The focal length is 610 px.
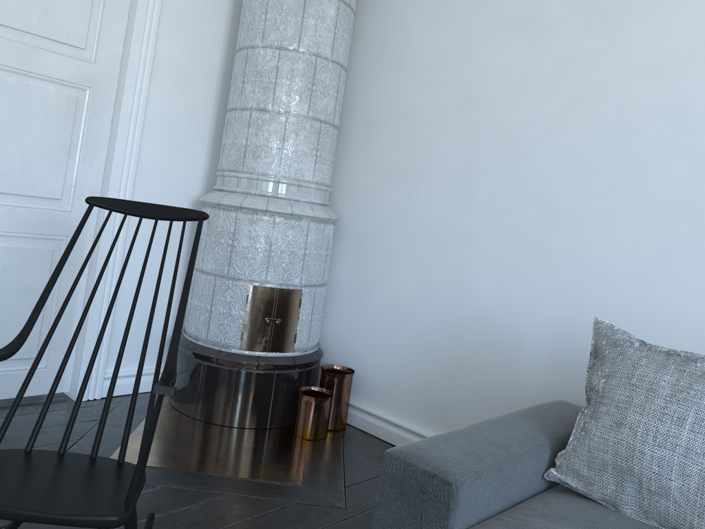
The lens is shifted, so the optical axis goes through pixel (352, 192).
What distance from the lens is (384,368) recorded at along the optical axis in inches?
118

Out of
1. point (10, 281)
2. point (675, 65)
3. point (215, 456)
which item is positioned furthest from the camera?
point (10, 281)

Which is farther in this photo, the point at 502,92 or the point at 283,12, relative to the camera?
the point at 283,12

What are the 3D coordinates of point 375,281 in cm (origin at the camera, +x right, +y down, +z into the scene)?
(12, 46, 311)

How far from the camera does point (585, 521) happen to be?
148cm

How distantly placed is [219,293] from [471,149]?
1.38 metres

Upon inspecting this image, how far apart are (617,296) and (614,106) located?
0.74 metres

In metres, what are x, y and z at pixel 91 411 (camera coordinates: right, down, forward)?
(-1.20, 1.01, 2.79)

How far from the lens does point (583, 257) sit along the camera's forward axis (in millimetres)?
2408

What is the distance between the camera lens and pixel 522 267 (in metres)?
2.58

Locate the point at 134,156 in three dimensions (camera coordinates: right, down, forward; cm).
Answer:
(-108, -18, 300)

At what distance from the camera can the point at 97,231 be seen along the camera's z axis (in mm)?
2945

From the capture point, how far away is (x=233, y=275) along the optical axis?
2.89 metres

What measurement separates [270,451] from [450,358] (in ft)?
2.92

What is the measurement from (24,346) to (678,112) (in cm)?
293

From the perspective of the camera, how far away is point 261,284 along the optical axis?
2882 millimetres

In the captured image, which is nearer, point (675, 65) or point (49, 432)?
point (675, 65)

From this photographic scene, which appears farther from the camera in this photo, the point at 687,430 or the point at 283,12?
the point at 283,12

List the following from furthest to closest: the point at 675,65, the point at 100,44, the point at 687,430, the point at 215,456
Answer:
1. the point at 100,44
2. the point at 215,456
3. the point at 675,65
4. the point at 687,430

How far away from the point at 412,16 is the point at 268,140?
1.01 metres

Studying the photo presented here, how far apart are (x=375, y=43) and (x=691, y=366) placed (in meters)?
2.26

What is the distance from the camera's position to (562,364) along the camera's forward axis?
95.0 inches

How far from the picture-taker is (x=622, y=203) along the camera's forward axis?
233 cm
